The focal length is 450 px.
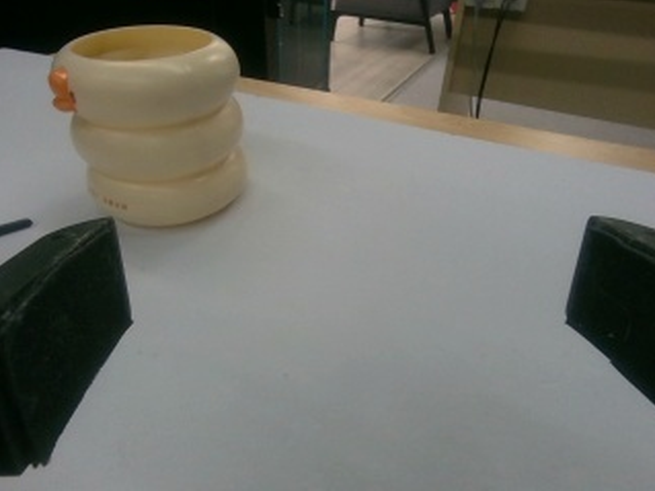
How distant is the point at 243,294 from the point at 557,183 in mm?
243

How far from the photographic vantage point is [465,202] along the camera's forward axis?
308mm

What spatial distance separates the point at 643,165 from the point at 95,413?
18.75 inches

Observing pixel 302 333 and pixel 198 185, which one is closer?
pixel 302 333

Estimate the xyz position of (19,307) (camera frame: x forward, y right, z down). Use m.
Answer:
(0.061, -0.043, 0.009)

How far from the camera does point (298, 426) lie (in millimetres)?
174

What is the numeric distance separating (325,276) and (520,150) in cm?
22.6

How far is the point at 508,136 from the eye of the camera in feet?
1.485

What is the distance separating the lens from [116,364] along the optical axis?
0.195 m

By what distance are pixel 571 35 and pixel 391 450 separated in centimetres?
150.3

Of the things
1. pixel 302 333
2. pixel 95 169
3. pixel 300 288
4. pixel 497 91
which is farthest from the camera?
pixel 497 91

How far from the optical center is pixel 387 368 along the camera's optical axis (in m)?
0.197

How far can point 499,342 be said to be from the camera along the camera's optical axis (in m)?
0.210

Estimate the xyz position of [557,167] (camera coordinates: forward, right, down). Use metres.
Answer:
(0.351, 0.179, -0.061)

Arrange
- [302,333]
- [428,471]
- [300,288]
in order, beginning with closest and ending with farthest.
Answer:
1. [428,471]
2. [302,333]
3. [300,288]

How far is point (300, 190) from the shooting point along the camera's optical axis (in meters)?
0.319

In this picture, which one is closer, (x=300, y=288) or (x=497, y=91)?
(x=300, y=288)

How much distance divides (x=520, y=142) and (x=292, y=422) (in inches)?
14.94

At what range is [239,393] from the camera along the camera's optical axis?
18.5 centimetres

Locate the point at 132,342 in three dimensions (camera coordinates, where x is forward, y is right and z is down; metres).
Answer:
(0.206, -0.091, 0.045)

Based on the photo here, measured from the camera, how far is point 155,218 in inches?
10.41

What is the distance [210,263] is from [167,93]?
0.306 feet

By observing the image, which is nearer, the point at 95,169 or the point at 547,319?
the point at 547,319
